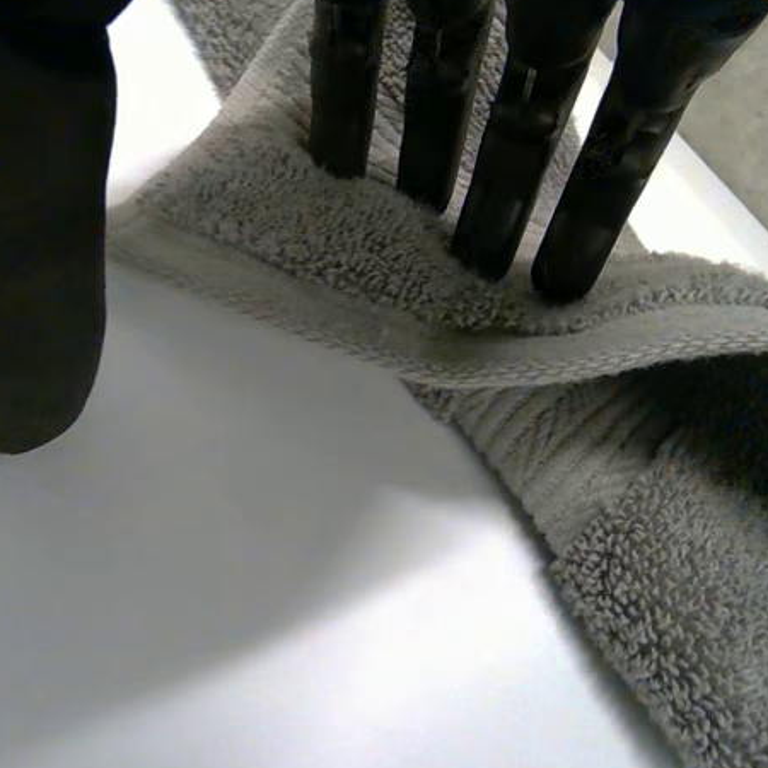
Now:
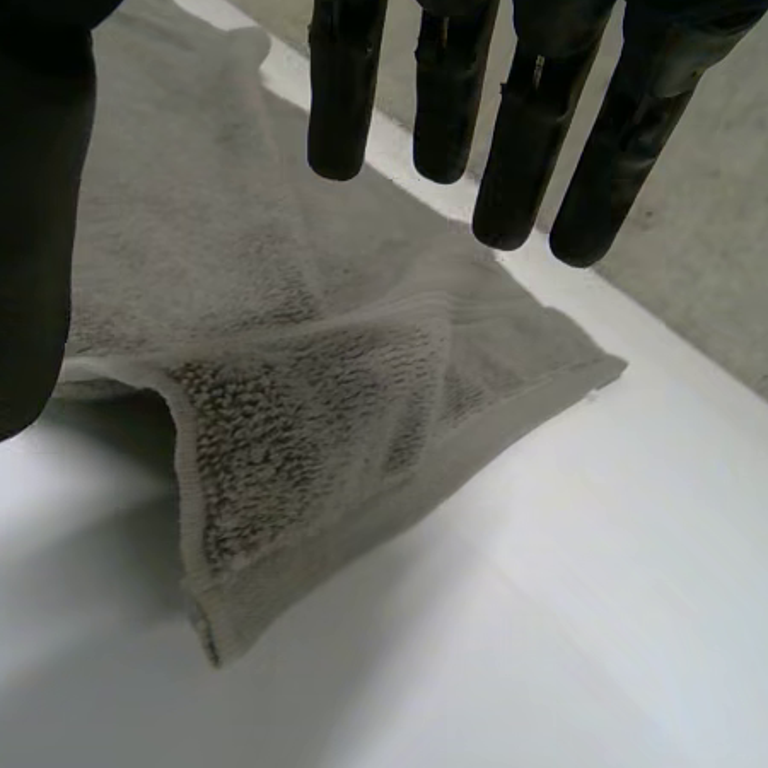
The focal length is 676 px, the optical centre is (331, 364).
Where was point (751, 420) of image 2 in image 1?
out of view
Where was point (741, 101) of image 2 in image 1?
out of view
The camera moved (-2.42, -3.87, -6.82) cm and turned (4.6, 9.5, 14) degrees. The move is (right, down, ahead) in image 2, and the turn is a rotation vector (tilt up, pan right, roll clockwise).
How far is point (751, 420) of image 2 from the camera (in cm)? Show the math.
Match in image 1: out of view, so can't triangulate
Estimated depth ≈ 54.3 cm
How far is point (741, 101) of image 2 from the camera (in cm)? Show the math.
Match in image 1: out of view, so can't triangulate
Estimated depth ≈ 61.5 cm
